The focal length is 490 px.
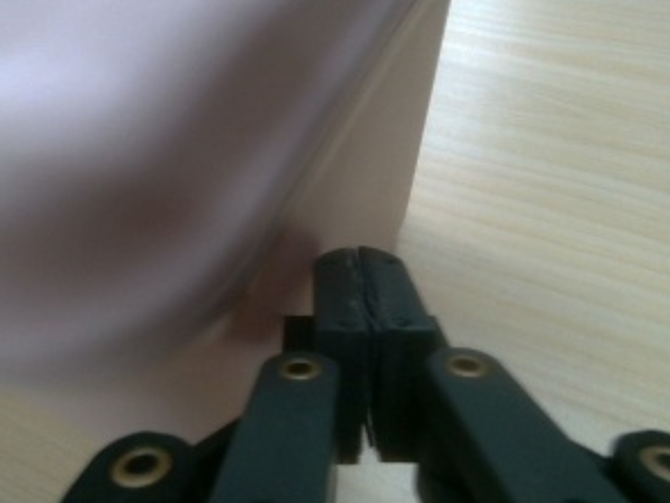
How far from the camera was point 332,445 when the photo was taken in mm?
58

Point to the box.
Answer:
(170, 177)

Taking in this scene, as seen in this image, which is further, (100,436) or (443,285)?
(443,285)

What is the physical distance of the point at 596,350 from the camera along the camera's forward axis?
0.622ft

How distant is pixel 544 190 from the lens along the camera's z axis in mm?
236

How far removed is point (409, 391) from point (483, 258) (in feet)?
0.484

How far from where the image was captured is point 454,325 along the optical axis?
0.641 feet

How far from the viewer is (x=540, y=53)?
0.987ft

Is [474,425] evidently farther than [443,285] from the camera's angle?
No

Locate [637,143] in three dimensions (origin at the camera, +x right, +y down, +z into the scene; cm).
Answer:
(15.2, -5.5, 25.5)

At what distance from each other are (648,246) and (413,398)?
0.618 feet

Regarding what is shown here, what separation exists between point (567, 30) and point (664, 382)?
230 mm

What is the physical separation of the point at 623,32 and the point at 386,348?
328 mm

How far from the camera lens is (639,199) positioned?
23.3 cm

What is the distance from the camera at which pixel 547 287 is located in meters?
0.206

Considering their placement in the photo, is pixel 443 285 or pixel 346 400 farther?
pixel 443 285

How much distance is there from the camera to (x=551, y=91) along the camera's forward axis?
28.0cm

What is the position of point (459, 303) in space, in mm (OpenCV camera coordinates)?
(50, 21, 201)
